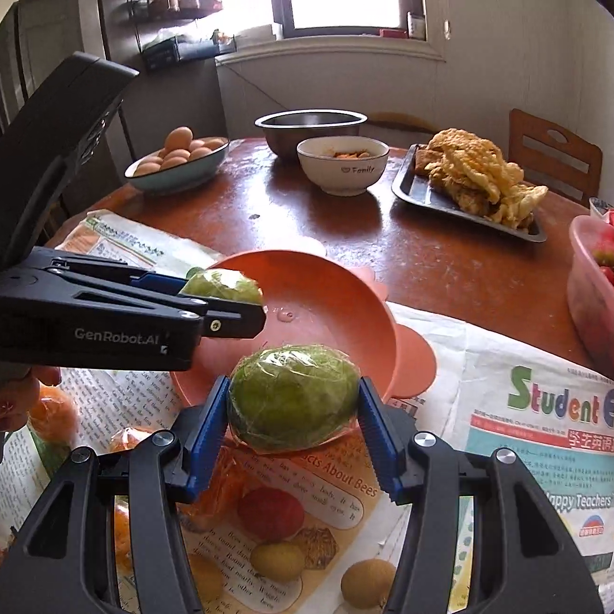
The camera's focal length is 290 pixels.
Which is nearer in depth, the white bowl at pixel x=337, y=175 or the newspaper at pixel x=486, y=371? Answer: The newspaper.
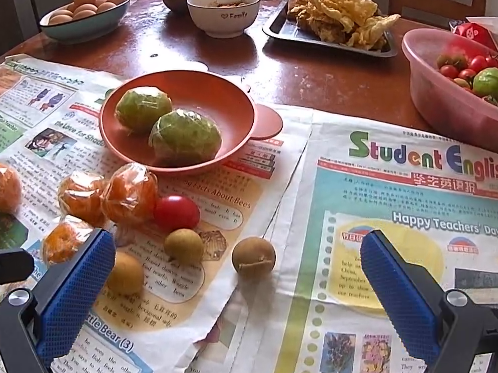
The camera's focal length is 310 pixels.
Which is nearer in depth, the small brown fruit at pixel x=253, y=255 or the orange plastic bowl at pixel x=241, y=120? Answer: The small brown fruit.
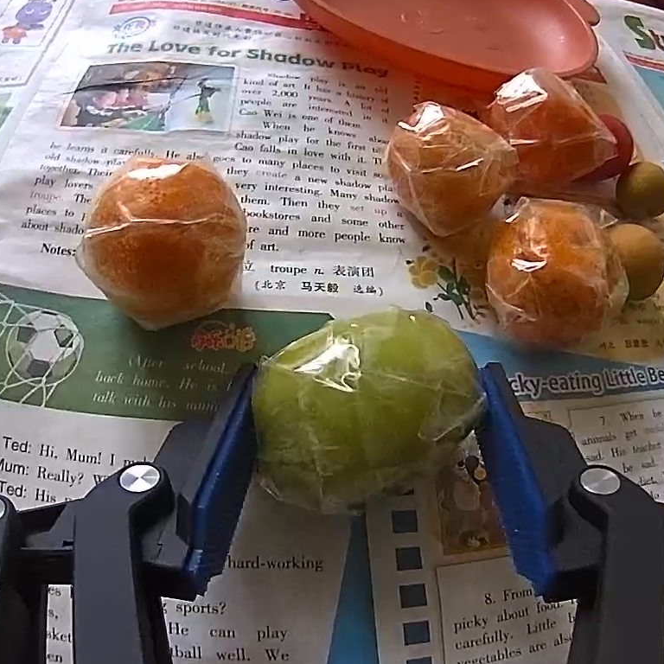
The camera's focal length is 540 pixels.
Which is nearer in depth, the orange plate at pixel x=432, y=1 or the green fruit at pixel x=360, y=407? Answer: The green fruit.
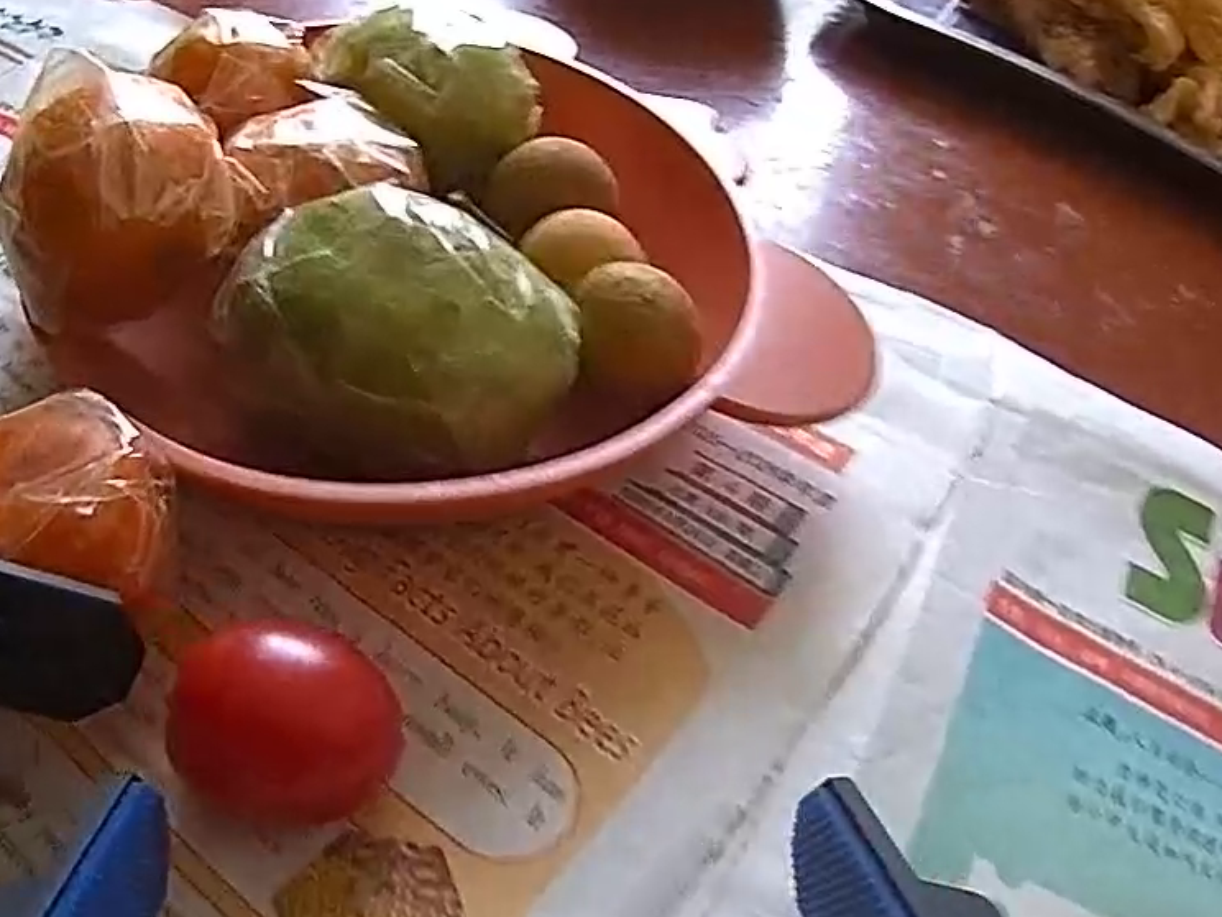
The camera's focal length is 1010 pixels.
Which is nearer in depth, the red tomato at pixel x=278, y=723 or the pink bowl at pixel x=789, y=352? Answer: The red tomato.
